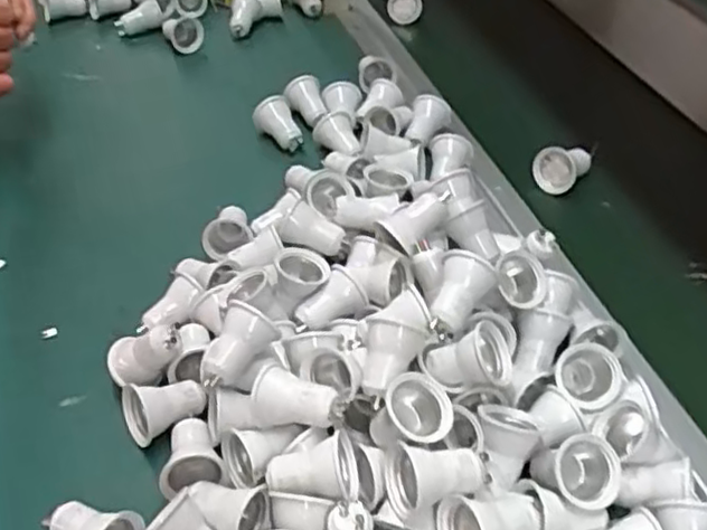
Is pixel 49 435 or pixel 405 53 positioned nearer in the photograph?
pixel 49 435

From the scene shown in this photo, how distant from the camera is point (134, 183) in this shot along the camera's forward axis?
597 millimetres

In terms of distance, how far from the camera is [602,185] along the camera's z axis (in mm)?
612

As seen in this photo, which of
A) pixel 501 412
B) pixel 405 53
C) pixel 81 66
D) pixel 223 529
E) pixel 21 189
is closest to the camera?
pixel 223 529

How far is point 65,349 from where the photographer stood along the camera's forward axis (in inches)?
18.01

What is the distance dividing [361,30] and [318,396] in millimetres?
557

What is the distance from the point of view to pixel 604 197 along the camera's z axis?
59.2cm

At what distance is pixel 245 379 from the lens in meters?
0.40

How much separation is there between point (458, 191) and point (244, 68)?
38.1cm

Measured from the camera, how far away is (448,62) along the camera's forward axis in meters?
0.82

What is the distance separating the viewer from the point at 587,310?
18.03 inches

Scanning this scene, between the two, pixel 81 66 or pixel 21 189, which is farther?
pixel 81 66

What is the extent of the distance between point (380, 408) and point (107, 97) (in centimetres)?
42.4

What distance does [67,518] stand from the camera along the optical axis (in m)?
0.35

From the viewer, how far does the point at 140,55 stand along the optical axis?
2.538 ft

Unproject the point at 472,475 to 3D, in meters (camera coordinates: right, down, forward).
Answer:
(0.053, 0.096, 0.342)

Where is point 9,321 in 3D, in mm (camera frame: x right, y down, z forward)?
(-224, 37, 471)

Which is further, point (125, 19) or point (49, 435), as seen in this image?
point (125, 19)

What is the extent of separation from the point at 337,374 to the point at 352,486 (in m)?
0.07

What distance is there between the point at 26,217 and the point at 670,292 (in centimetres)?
48.7

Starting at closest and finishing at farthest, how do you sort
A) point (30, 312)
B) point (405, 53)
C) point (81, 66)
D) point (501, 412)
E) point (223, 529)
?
point (223, 529), point (501, 412), point (30, 312), point (81, 66), point (405, 53)

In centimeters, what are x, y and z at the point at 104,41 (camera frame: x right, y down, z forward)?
(-26.1, -23.3, 77.0)

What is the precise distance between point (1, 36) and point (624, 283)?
0.50 m
